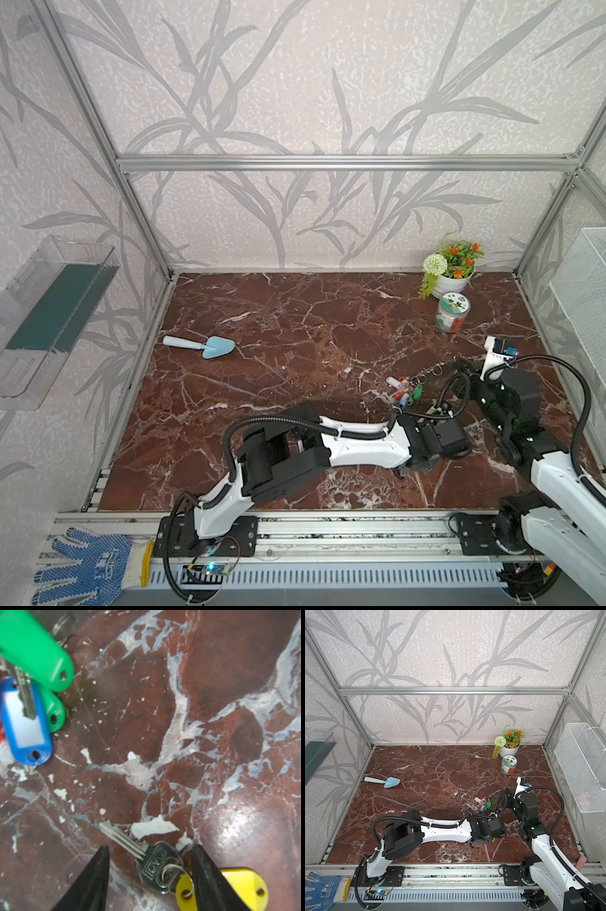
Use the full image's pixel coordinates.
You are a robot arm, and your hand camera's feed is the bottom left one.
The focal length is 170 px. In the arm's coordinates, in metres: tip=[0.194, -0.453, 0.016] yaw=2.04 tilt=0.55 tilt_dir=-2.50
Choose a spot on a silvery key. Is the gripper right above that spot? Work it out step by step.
Silvery key: pixel (152, 862)
Spot straight below the gripper: (149, 854)
Offset right in the picture ≈ 0.001 m
Offset up in the picture ≈ -0.004 m
Picture right, in the arm's axes = (cos(yaw), sin(yaw)) = (cos(2.04), sin(2.04)) = (-0.452, 0.892)
Picture up, in the arm's axes = (-sin(yaw), cos(yaw)) = (-0.892, -0.452)
Move = offset right × picture right + offset up × picture up = 0.001 × (-0.452, 0.892) + (-0.004) × (-0.892, -0.452) = (0.003, 0.003) m
New position = tip + move = (0.194, -0.453) + (0.003, 0.003) = (0.197, -0.450) m
Length of the move = √(0.003² + 0.003²) = 0.004 m
Lined up (within 0.02 m)? 0.004 < 0.02, so yes
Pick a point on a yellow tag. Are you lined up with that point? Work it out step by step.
Yellow tag: pixel (246, 883)
Spot straight below the gripper: (149, 854)
Offset right in the picture ≈ 0.054 m
Offset up in the picture ≈ -0.014 m
Picture right, in the arm's axes = (cos(yaw), sin(yaw)) = (cos(2.04), sin(2.04)) = (-0.452, 0.892)
Picture up, in the arm's axes = (-sin(yaw), cos(yaw)) = (-0.892, -0.452)
Move = offset right × picture right + offset up × picture up = 0.054 × (-0.452, 0.892) + (-0.014) × (-0.892, -0.452) = (-0.012, 0.054) m
New position = tip + move = (0.194, -0.453) + (-0.012, 0.054) = (0.182, -0.399) m
Length of the move = √((-0.012)² + 0.054²) = 0.055 m
Lined up (within 0.02 m)? 0.055 ≥ 0.02, so no
